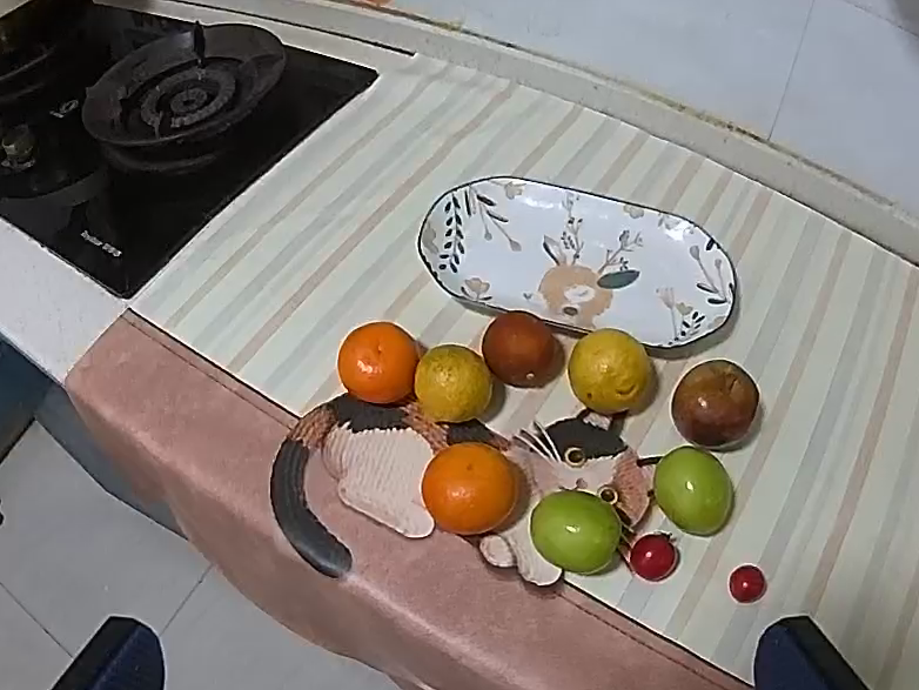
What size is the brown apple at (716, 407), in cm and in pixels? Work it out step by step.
Physical span ≈ 6.5 cm
Endpoints: (716, 360), (716, 449)
Apparent span = 449 - 360 = 89 px
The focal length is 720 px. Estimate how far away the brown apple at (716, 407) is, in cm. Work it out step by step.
Distance from the camera = focal length × physical span / apparent span = 720 × 6.5 / 89 = 52.6 cm
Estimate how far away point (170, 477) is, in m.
0.56
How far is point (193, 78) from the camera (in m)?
0.76
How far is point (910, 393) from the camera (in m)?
0.56
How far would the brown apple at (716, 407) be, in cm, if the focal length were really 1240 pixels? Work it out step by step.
Distance from the camera = focal length × physical span / apparent span = 1240 × 6.5 / 89 = 90.6 cm
